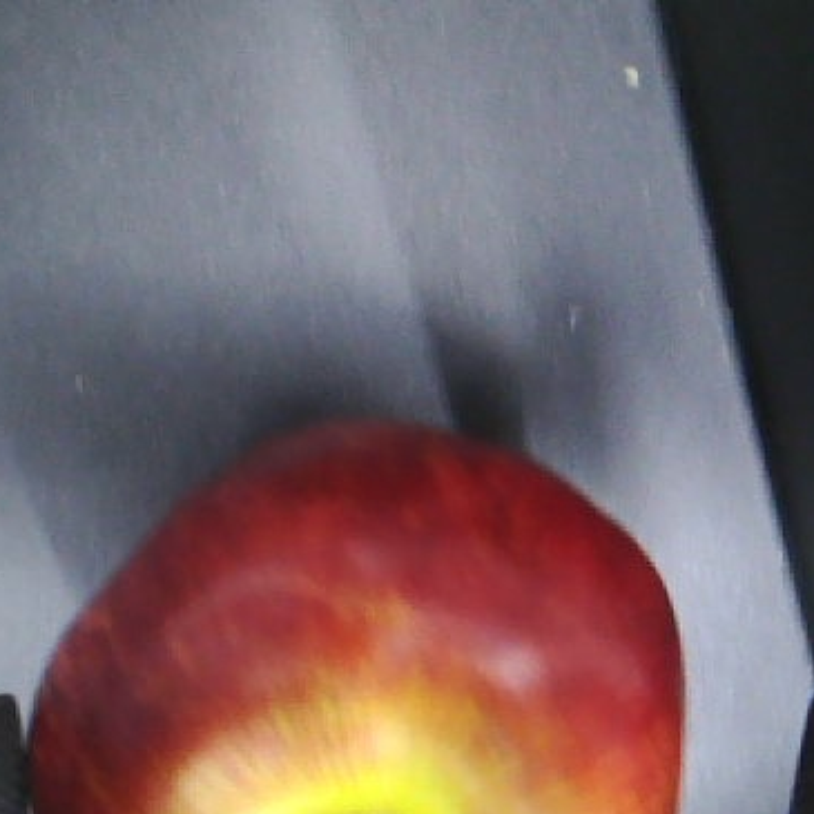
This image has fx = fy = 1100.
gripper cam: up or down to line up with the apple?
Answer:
up
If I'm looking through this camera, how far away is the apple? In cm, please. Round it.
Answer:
11 cm
